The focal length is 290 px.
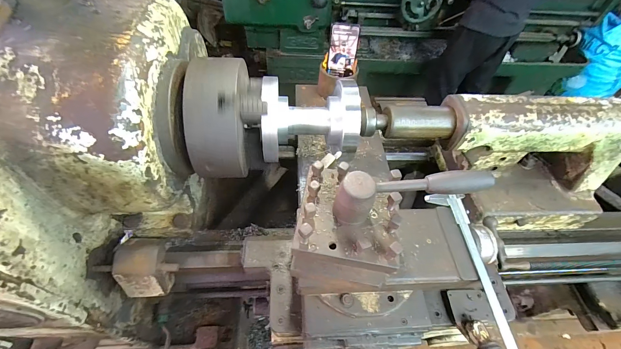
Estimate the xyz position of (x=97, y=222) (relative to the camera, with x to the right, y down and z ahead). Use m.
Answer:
(-0.433, 0.098, 0.586)

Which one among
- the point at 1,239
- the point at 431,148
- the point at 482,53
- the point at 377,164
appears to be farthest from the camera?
the point at 482,53

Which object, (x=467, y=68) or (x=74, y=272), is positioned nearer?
(x=74, y=272)

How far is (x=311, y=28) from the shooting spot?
1.73 meters

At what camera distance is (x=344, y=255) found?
37.1cm

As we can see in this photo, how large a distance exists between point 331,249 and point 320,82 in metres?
0.58

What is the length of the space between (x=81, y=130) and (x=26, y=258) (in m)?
0.22

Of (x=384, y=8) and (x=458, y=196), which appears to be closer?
(x=458, y=196)

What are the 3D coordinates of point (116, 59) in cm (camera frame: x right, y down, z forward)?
(-27.1, -16.0, 40.3)

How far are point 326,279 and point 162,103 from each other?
38.4cm

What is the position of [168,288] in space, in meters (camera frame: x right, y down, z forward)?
(-0.315, 0.251, 0.638)

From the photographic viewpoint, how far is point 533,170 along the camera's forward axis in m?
0.75

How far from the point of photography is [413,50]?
2.05m

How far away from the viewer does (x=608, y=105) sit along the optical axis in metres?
0.61

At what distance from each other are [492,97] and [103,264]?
2.896 feet

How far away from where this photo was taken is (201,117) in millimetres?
466

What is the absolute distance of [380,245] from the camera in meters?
0.38

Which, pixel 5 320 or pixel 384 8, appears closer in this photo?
pixel 5 320

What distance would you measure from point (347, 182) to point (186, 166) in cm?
32.7

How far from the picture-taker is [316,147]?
2.365 feet

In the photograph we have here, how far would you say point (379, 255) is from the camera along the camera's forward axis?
0.37 metres

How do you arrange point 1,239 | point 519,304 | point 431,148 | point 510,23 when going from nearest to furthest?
point 1,239 → point 431,148 → point 519,304 → point 510,23

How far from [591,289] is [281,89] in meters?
1.87
